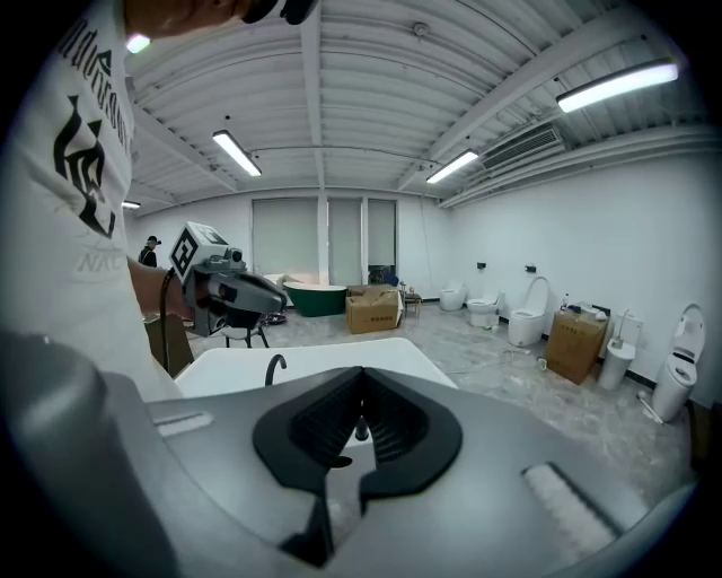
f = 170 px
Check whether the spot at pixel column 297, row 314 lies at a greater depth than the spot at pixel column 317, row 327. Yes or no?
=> yes
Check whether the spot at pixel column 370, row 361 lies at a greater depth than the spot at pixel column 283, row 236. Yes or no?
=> no
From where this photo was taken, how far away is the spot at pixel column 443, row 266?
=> 4.23 metres
